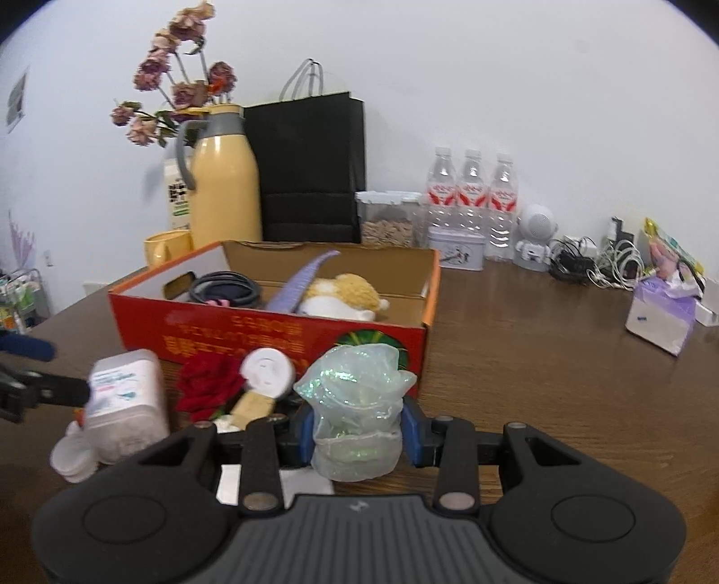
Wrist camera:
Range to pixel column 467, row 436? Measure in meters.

about 0.085 m

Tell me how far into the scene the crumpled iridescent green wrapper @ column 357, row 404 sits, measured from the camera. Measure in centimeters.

about 12.5 cm

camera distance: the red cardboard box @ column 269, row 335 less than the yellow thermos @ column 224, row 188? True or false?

true

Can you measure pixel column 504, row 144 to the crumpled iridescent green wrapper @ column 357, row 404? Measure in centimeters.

about 66.9 cm

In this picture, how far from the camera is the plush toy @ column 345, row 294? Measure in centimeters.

about 32.7 cm

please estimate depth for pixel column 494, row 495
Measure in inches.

about 6.6 in

